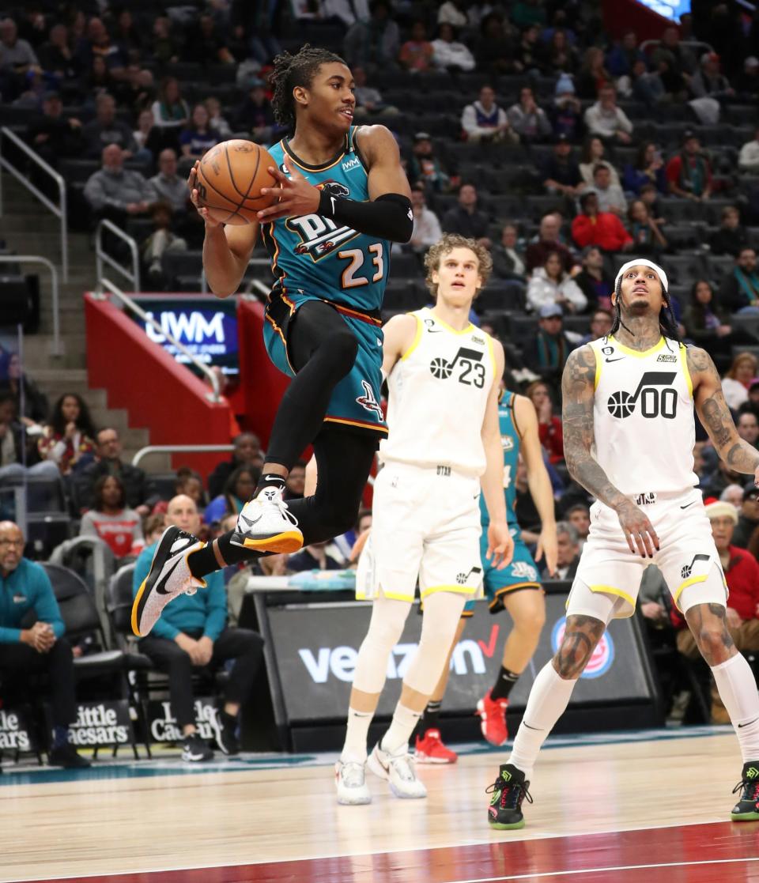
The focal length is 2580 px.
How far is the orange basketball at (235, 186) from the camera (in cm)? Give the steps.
Edges: (235, 139), (235, 224)
Actual size: about 26.5 cm
Size in pixels = 224 - 139 = 85 px
Distance from the camera = focal length * actual size / size in pixels = 2580 * 26.5 / 85 = 804.4 cm
